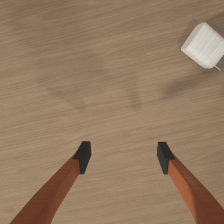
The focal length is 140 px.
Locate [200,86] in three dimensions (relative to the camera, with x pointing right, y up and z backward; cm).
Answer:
(13.6, 4.0, -19.8)

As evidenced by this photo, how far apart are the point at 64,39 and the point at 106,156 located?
0.193 m

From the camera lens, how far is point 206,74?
0.192 m

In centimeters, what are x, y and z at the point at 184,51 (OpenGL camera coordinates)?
(9.7, 8.0, -17.2)

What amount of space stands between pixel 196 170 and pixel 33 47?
339 millimetres

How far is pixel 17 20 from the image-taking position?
0.186 m

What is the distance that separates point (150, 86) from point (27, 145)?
22.6cm

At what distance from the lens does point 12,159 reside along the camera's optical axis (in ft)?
0.859

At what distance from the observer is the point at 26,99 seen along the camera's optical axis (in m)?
0.221

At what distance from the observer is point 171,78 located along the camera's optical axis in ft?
0.646

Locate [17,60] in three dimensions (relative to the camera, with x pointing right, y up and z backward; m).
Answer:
(-0.127, 0.069, -0.203)

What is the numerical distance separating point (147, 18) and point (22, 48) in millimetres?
168

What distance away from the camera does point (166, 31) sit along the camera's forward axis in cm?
17.7

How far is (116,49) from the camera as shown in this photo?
0.189 meters

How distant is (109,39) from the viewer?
185mm

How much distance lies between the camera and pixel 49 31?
18.7cm

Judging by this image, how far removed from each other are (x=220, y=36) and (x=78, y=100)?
0.679ft
